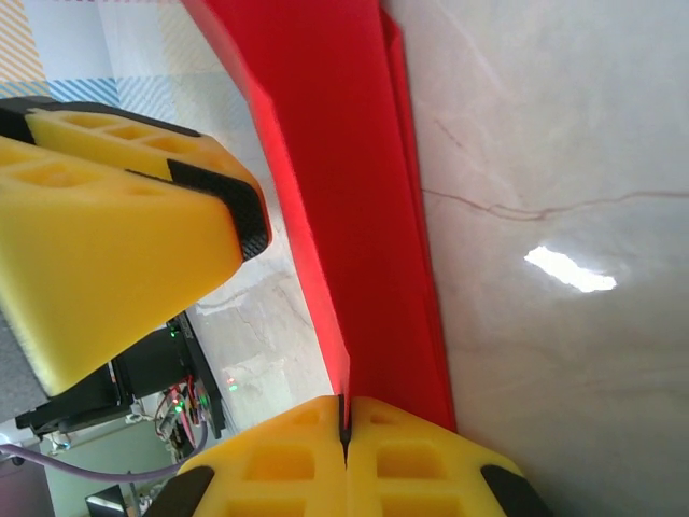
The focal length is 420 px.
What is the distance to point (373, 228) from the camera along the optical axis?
0.07m

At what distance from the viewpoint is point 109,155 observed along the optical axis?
0.309 ft

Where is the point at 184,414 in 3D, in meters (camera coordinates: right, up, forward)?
(-0.171, -0.171, 0.466)

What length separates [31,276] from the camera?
6.4 cm

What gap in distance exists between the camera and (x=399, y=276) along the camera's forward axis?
73mm

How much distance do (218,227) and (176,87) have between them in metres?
0.17

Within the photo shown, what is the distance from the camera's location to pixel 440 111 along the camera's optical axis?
6.2 cm

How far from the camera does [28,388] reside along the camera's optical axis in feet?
0.23

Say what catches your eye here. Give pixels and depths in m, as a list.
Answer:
- marbled tabletop [560, 162]: 0.048 m

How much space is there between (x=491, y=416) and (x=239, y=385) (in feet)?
0.74

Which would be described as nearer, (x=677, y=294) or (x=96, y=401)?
(x=677, y=294)

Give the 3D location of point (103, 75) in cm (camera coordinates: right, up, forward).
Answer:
(-30.6, 24.0, 54.5)

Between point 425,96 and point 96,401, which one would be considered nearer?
point 425,96

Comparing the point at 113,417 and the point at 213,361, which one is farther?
the point at 113,417

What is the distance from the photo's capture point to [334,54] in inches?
2.56

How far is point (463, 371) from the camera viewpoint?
0.07m

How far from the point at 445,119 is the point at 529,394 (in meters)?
0.04

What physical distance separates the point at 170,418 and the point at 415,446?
0.46 meters
